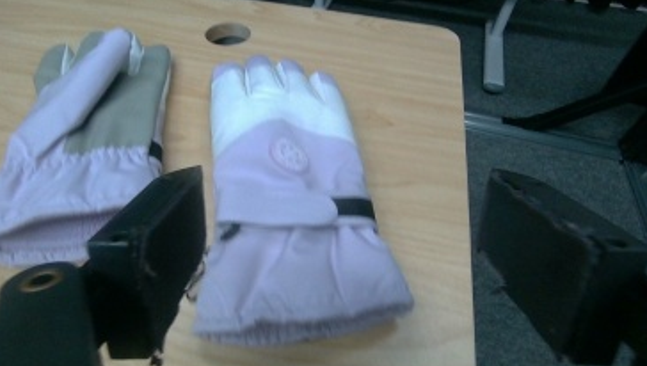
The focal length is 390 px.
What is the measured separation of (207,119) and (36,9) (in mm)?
296

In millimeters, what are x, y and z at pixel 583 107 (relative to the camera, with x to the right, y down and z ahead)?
(734, -214, 1119)

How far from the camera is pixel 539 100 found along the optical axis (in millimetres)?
1344

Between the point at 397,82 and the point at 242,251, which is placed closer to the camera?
the point at 242,251

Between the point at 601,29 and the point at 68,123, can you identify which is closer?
the point at 68,123

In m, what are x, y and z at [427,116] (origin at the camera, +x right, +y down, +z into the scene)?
(0.091, -0.059, 0.345)

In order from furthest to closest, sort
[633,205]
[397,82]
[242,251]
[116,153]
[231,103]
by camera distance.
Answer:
1. [633,205]
2. [397,82]
3. [231,103]
4. [116,153]
5. [242,251]

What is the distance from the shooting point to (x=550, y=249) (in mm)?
75

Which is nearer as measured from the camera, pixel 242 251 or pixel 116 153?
pixel 242 251

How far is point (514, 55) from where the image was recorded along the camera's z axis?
1.516 metres

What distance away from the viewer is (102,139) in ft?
0.852

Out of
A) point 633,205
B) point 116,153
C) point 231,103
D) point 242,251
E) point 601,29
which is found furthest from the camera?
point 601,29

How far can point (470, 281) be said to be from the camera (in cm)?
24.6

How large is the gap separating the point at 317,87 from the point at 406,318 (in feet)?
0.605

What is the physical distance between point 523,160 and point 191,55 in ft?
3.442

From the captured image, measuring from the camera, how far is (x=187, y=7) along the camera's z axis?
1.470ft

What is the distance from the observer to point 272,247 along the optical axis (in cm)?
21.3

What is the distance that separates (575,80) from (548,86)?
0.405 feet

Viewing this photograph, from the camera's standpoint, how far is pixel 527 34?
5.354 ft

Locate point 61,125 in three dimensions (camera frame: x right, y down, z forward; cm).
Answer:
(-18.3, -4.0, 25.8)

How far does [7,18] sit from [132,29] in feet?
0.473

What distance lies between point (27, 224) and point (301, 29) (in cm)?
32.5

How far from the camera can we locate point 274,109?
0.278 m
